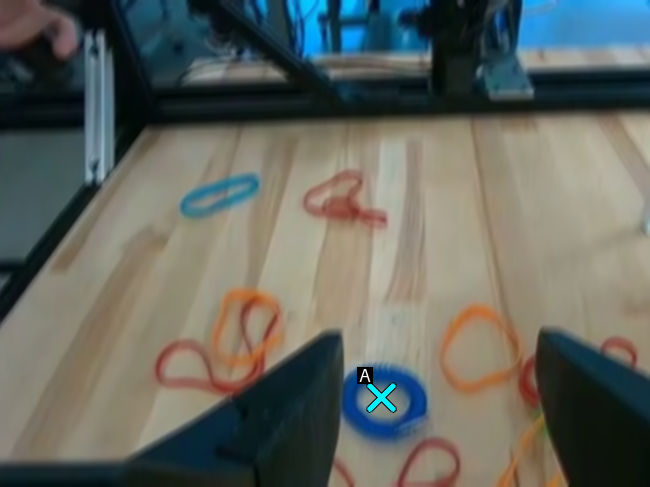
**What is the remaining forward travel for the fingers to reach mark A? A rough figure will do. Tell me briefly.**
7 inches along the approach axis.

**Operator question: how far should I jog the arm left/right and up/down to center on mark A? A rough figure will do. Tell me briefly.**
1 inch left and 5 inches down.

